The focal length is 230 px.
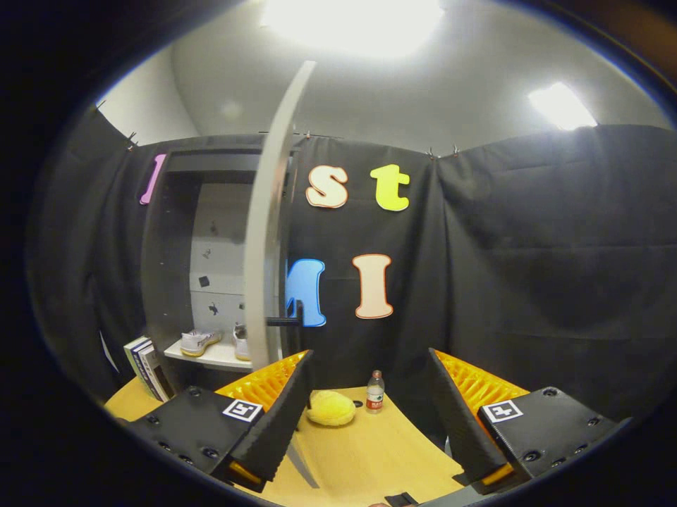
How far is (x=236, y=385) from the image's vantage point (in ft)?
0.30

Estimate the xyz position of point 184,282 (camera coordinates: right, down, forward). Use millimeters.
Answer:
(-540, 102, 665)

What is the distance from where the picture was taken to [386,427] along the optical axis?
1.635ft

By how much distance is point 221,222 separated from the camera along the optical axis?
768 mm

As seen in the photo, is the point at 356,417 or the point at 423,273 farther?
the point at 423,273

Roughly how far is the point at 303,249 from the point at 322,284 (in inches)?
6.18

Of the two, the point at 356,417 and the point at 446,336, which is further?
the point at 446,336

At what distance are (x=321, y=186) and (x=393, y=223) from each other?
0.34 meters

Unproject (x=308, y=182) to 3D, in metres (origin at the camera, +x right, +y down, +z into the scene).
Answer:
(-0.123, -0.313, 0.856)

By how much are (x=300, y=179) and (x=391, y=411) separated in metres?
1.02

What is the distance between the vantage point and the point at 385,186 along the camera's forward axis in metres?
0.93

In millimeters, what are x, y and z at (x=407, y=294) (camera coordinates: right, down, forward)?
(277, 191, 886)

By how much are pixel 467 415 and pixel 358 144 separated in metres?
1.09

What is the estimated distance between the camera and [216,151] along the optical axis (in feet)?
1.70

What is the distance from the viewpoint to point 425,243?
908 mm

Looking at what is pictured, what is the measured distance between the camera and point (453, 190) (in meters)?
0.91

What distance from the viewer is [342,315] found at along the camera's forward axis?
0.83m

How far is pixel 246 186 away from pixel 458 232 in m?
0.89

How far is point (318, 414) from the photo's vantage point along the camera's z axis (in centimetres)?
50.4

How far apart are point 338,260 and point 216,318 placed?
0.53 m
